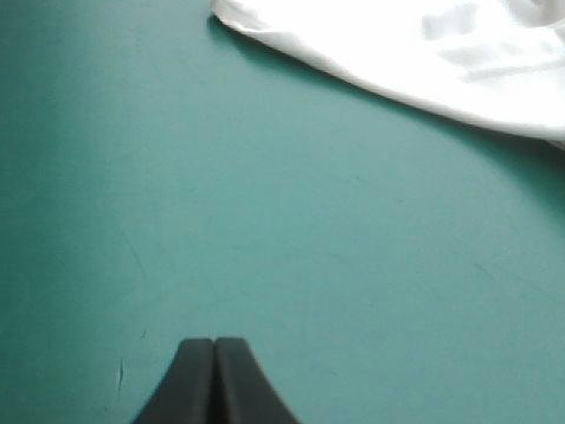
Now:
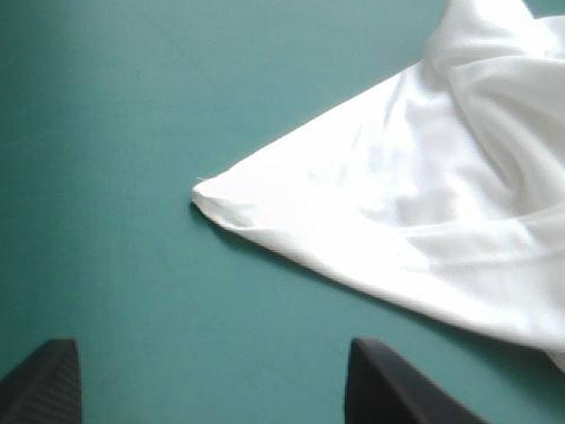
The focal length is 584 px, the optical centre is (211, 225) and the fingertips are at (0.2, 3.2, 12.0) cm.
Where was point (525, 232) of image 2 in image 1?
[553, 36]
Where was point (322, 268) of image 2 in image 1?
[339, 71]
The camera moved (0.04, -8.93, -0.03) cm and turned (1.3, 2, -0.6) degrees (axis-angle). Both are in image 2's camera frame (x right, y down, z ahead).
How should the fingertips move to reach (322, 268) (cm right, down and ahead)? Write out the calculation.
In image 1: (339, 71)
Lens distortion: small
Without the rotation = (339, 71) rotated by (-1.3, -2, 0.6) degrees = (319, 87)
Disparity in y = 87 - 268 = -181 px
Pixels from centre = 87 - 225 = -138 px
Depth = (focal length × move down - pixels from centre × move ahead) / disparity = (584 × (-8.93) - (-138) × (-0.03)) / (-181) = (-5215.12 - 4.14) / (-181) = -5219.26 / (-181) = 28.8 cm
Right of the camera = (x - centre x) × depth / focal length = (322 - 211) × 28.8 / 584 = 5.5 cm
Down from the camera = (y - centre y) × depth / focal length = (268 - 225) × 28.8 / 584 = 2.1 cm
Offset = (right, down, depth) - fingertips = (5.5, 2.1, 28.8) - (0.2, 3.2, 12.0) = (5.3, -1.1, 16.8) cm
Is that point where the fingertips would close? no
